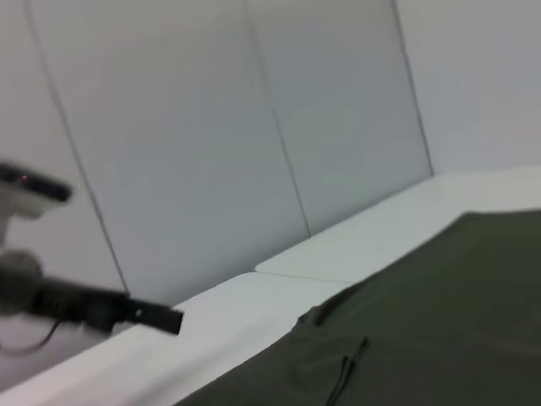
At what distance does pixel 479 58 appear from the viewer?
42.11 inches

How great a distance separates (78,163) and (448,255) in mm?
603

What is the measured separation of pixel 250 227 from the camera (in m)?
1.02

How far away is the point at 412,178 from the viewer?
4.049 ft

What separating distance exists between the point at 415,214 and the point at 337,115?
288 millimetres

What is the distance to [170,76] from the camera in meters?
0.94

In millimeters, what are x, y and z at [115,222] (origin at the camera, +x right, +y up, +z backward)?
(-277, -31, -891)

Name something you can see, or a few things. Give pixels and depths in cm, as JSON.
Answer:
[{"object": "shirt", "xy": [422, 330], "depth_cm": 52.2}]

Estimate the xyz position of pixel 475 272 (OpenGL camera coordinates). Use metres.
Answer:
(0.241, -0.083, -0.622)

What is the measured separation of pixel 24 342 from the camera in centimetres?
82.0

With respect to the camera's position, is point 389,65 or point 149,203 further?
point 389,65

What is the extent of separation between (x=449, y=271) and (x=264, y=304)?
0.26 m

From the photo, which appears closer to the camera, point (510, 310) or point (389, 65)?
point (510, 310)

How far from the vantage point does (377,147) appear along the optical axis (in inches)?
46.38

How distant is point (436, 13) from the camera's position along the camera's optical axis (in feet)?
3.65

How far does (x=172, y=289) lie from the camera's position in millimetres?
938

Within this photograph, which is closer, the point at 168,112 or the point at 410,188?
the point at 168,112

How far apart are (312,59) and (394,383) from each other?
2.589ft
